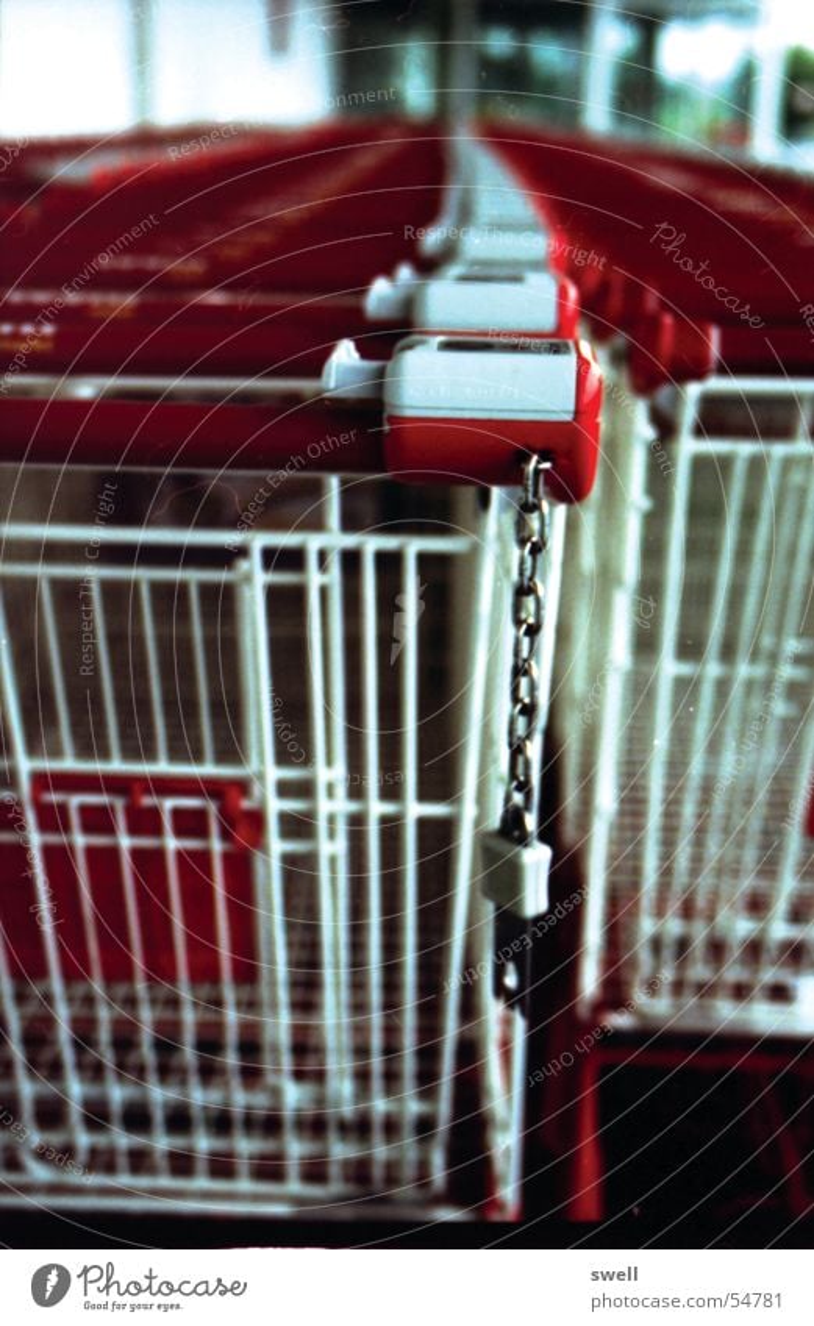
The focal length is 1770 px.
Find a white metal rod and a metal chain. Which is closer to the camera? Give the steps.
White metal rod: pixel (466, 831), depth ≈ 117.1 cm
Metal chain: pixel (525, 650), depth ≈ 97.6 cm
Compare the depths: 97.6 < 117.1
Answer: metal chain
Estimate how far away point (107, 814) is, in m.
1.24
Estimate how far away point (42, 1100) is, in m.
1.34
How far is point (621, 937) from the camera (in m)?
1.40
